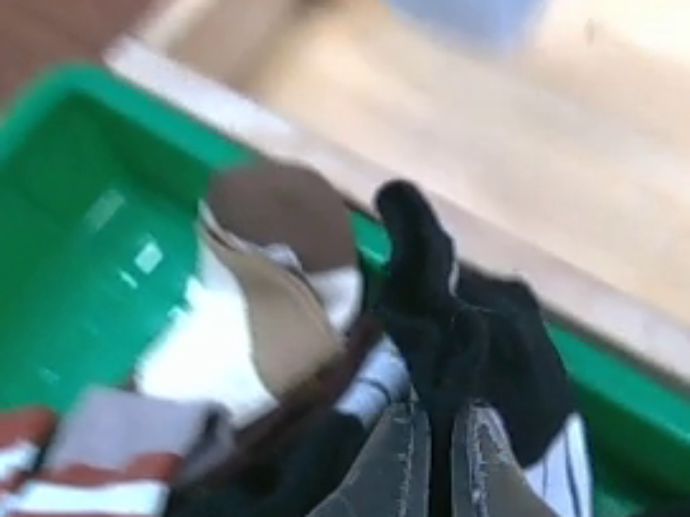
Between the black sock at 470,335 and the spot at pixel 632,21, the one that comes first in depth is the black sock at 470,335.
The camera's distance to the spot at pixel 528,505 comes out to 0.100 m.
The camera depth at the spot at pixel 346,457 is 0.249 m.
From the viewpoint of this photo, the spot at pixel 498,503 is 0.099 m away.
